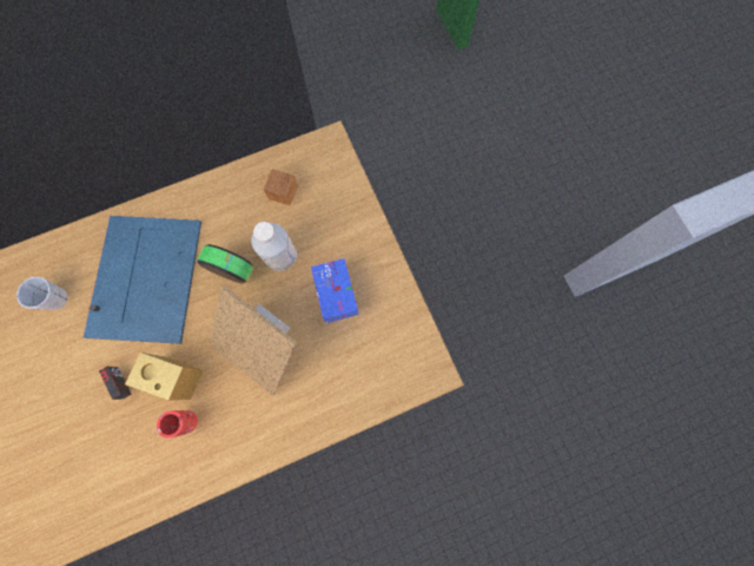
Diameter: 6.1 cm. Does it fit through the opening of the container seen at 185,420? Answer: No.
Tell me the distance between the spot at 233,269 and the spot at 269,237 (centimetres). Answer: 8.8
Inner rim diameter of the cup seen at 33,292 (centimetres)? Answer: 4.9
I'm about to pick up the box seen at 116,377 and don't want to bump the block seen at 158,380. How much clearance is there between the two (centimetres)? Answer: 3.4
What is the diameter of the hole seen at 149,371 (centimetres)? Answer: 2.5
